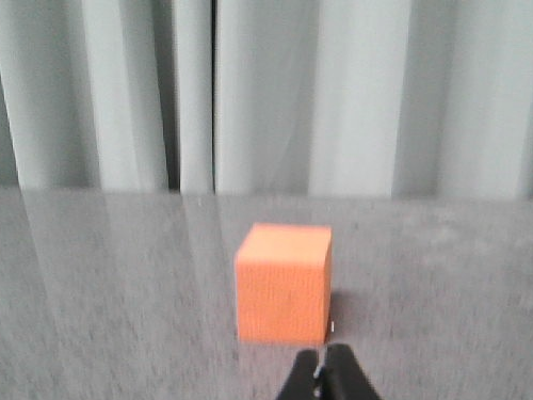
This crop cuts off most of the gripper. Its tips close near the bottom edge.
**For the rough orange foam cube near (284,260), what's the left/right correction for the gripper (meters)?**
Should be 0.029 m left.

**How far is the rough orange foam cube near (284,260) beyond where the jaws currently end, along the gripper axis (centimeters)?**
Around 21.6 cm to go.

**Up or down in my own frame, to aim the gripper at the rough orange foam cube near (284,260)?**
The gripper should go down.

